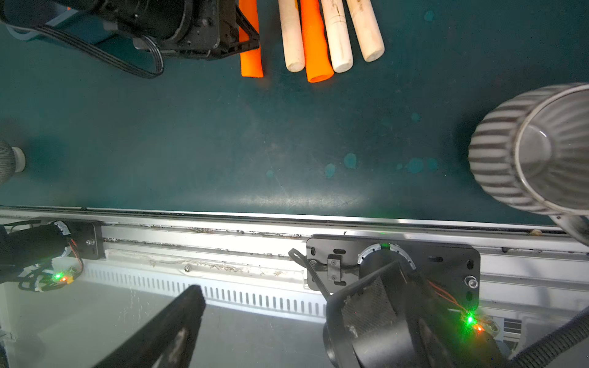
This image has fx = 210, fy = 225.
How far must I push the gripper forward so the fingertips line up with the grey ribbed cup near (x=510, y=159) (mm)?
96 mm ahead.
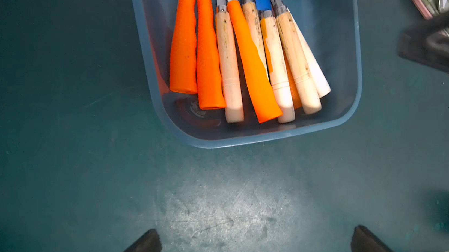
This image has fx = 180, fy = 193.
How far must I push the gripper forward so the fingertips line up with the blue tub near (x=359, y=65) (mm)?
187 mm ahead.
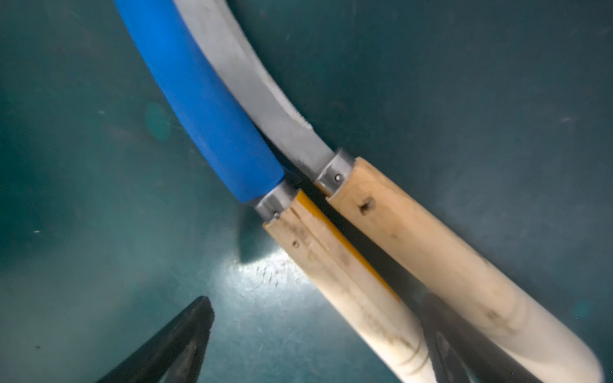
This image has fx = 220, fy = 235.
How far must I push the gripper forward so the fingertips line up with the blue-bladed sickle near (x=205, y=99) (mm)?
14 mm ahead.
